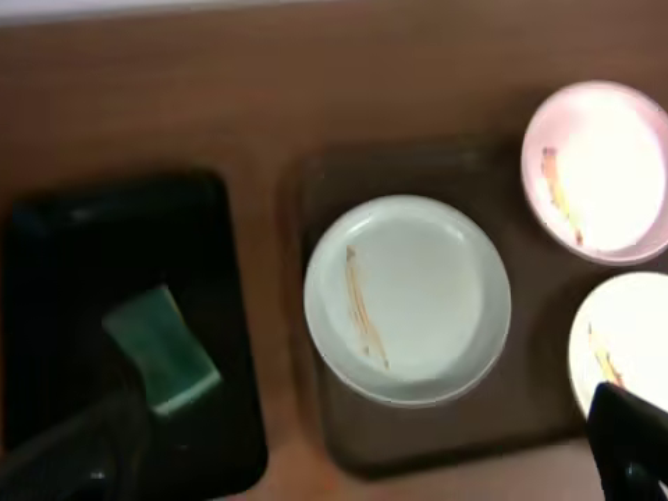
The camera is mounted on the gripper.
Question: Estimate depth: the plates @ (408, 295). Roughly is fine.
Answer: roughly 43 cm

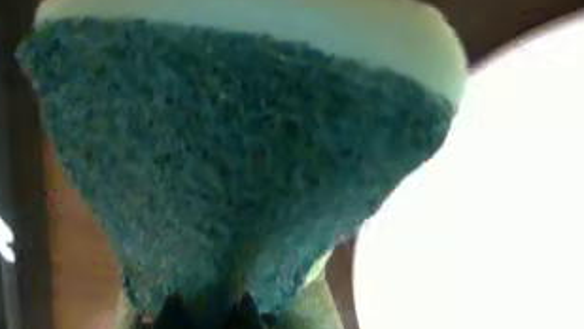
Question: Estimate depth: the sponge @ (242, 123). Roughly is fine.
Answer: roughly 8 cm

